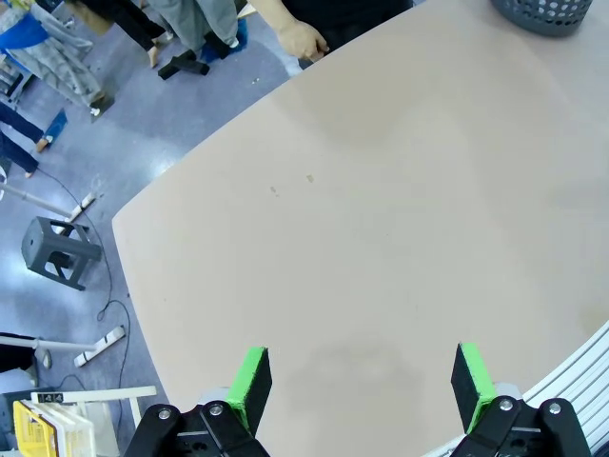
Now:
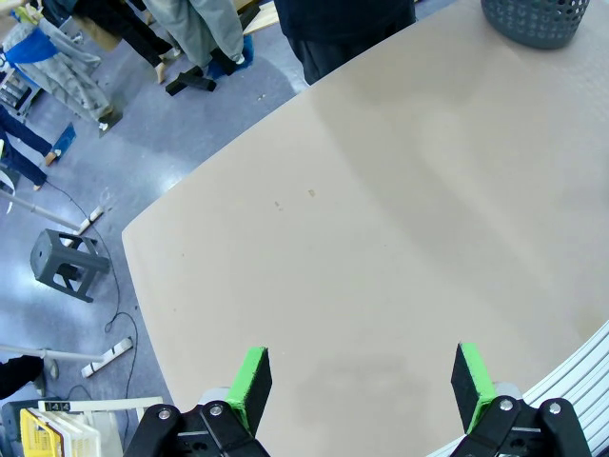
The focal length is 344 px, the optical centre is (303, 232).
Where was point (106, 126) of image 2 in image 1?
[97, 111]
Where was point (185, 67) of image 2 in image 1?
[178, 50]
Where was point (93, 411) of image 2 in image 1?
[86, 402]
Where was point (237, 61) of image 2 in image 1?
[231, 44]
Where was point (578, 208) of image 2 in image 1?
[584, 199]
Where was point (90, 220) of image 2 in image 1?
[82, 207]
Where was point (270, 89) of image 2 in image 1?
[265, 73]
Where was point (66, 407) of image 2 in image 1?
[59, 399]
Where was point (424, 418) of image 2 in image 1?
[426, 414]
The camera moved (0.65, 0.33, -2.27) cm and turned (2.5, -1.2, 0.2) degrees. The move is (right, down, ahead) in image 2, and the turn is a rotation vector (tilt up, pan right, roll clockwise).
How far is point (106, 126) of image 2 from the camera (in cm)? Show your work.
Same point in image 1: (97, 111)
Lens distortion: too large to triangulate
Depth by eye ≈ 228.5 cm
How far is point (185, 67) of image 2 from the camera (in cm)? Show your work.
Same point in image 1: (178, 50)
Lens distortion: too large to triangulate
Depth by eye ≈ 215.3 cm
